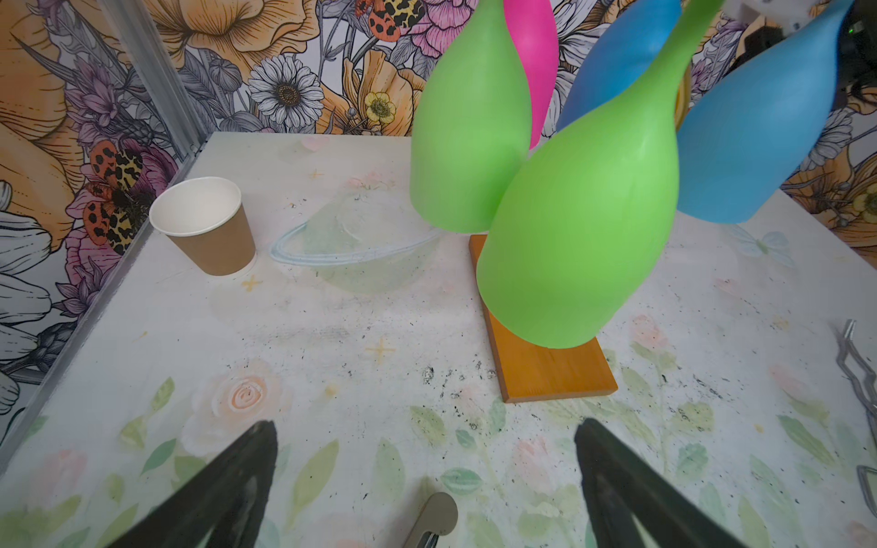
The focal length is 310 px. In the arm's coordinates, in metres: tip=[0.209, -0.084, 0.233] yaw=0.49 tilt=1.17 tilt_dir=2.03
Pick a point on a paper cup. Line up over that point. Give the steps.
Paper cup: at (196, 212)
Going straight down, the gripper lands at: (404, 508)
Error right in the image ≈ -0.260 m
Error up in the image ≈ 0.265 m
Image right, in the arm's axes = (cos(yaw), sin(yaw)) = (cos(0.49), sin(0.49)) = (0.882, 0.471)
Image up, in the arm's axes = (-sin(yaw), cos(yaw)) = (-0.471, 0.882)
Move = error right · image right + error up · image up = -0.260 · (0.882, 0.471) + 0.265 · (-0.471, 0.882) = (-0.354, 0.111) m
New position = tip + move = (0.209, -0.084) + (-0.354, 0.111) = (-0.145, 0.027) m
Length of the move = √((-0.354)² + 0.111²) = 0.371 m
Already lined up (within 0.02 m)? 0.371 ≥ 0.02, so no
